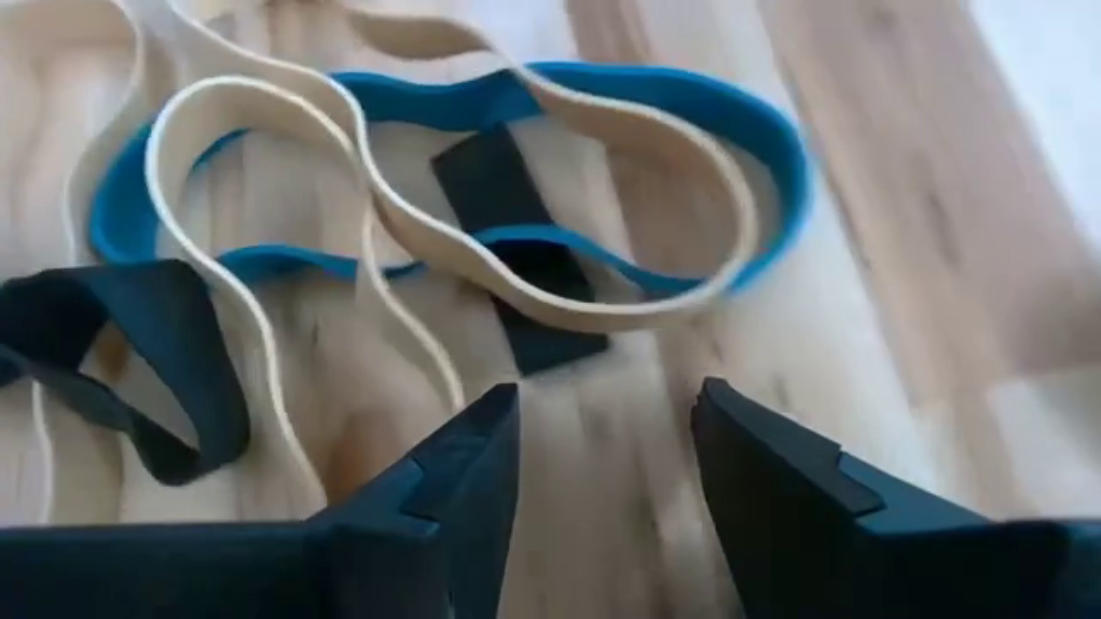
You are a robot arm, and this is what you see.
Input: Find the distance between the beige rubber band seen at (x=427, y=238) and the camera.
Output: 11.2 centimetres
